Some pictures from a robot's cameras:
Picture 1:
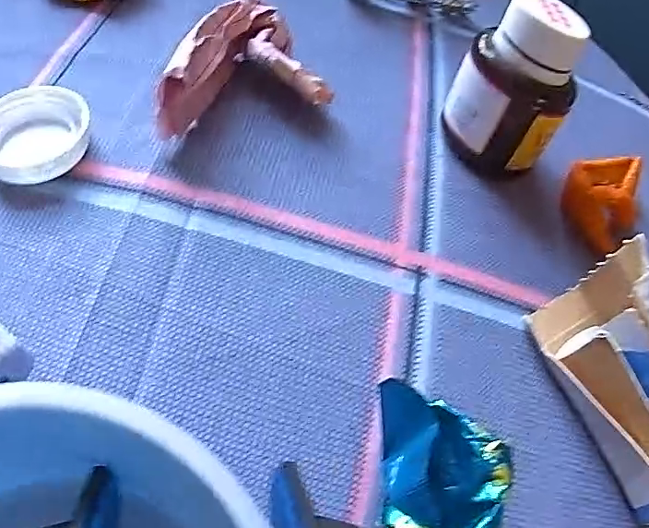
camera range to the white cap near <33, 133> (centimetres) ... 18.1
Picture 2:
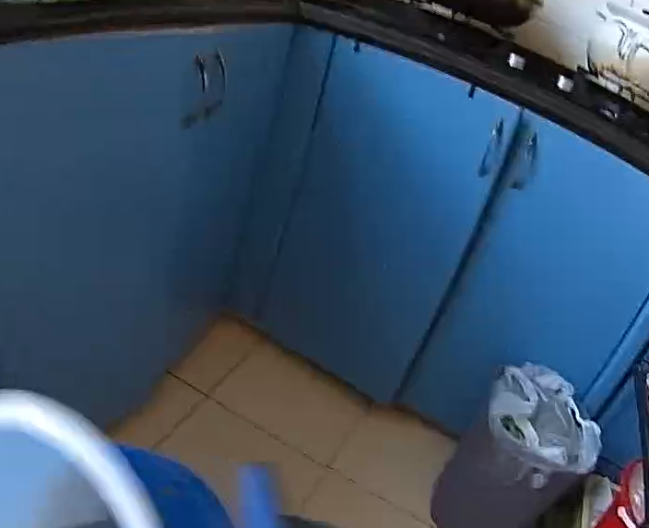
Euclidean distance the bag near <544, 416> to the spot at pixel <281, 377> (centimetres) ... 61.3
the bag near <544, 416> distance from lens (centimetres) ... 95.8
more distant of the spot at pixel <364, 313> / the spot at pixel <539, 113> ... spot at pixel <364, 313>
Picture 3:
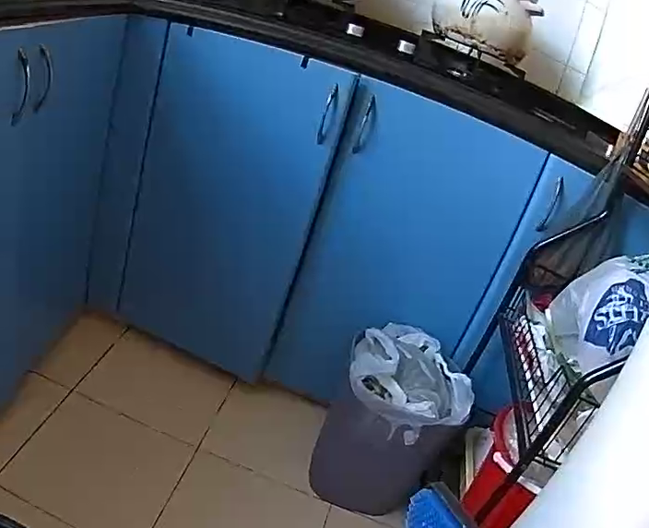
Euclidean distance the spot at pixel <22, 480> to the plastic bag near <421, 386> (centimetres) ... 74.2
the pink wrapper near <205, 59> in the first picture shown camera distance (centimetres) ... 18.7
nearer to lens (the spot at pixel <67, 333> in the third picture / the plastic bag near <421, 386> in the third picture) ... plastic bag near <421, 386> in the third picture
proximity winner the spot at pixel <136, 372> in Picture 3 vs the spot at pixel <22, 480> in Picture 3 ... spot at pixel <22, 480> in Picture 3
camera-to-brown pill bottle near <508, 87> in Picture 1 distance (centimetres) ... 19.0
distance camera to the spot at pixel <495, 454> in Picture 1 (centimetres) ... 12.8
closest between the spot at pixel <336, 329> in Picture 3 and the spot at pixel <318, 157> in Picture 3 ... spot at pixel <318, 157> in Picture 3
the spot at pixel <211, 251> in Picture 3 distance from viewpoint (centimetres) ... 117.4
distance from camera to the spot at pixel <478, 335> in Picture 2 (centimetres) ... 114.7
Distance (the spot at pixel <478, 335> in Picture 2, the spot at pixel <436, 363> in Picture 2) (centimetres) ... 12.1
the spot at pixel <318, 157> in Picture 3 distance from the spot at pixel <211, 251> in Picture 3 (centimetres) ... 31.2
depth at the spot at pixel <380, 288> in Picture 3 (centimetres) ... 114.9
